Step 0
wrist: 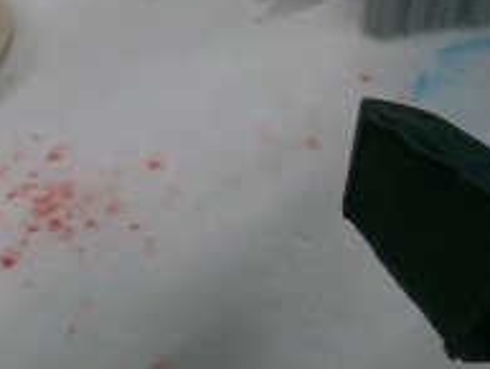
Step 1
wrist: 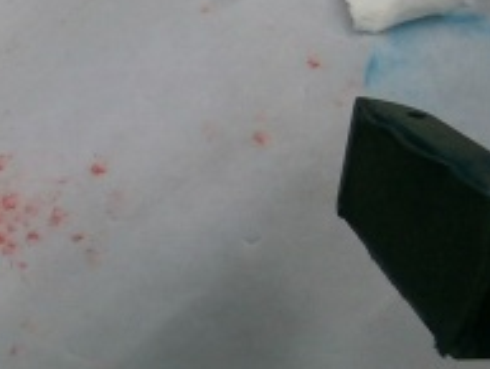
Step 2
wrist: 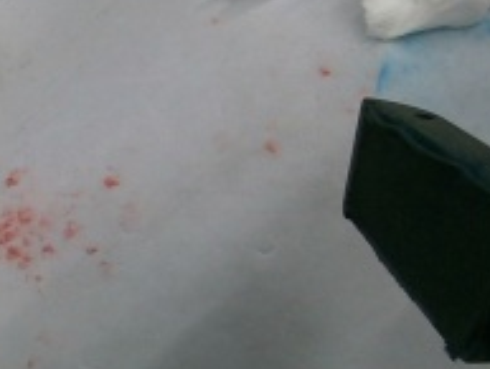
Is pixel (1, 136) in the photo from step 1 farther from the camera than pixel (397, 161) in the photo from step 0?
Yes
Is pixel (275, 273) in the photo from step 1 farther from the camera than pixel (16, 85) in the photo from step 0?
No
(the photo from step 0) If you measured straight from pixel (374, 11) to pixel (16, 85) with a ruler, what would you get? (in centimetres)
12
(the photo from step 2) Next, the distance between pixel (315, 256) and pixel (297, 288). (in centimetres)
1
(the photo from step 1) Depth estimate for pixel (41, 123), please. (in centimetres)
16
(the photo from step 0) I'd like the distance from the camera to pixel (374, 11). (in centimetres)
18
